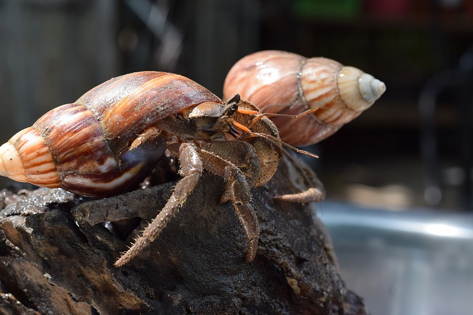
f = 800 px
**Which of pixel (88,220) and the spiral snail shell near (304,91) is at the front, depth-wise?
Options: the spiral snail shell near (304,91) | pixel (88,220)**
pixel (88,220)

**Find the distance between pixel (417,252) and the camera.
Options: 678 mm | 397 mm**
397 mm

**Give me the range from the camera to pixel (102,158).
Options: 141 mm | 76 mm | 489 mm | 262 mm**
262 mm

